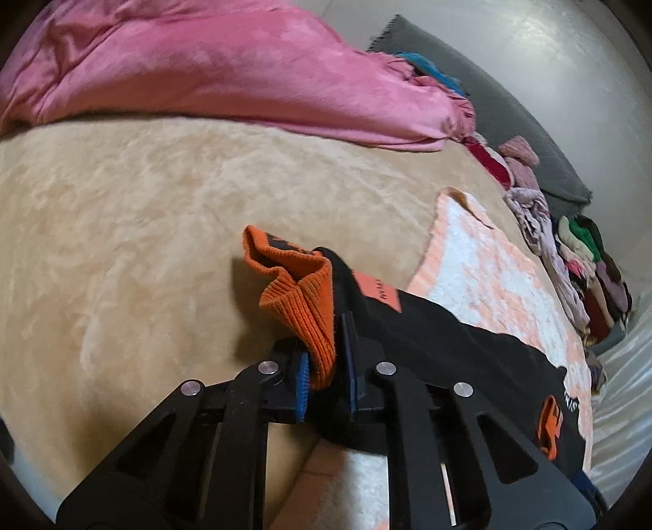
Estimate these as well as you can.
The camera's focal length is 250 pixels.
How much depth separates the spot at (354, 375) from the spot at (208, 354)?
2.8cm farther.
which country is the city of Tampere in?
Tampere is in Finland.
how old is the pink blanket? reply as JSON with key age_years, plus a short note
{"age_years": null, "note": "can't tell the blanket's age from a photo"}
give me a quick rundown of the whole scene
A black gripper is over a beige-covered surface, with a black garment with orange ribbed trim at its jaws. A pink blanket lies across the far side, and a peach-and-white cloth is under the garment. Off to the right there's a pile of assorted clothes and a grey cushion-like item on a pale floor.
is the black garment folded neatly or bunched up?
bunched up
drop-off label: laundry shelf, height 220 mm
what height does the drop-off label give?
The label gives a height of 220 mm.
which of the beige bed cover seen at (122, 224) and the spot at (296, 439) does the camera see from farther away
The beige bed cover seen at (122, 224), it's more distant.
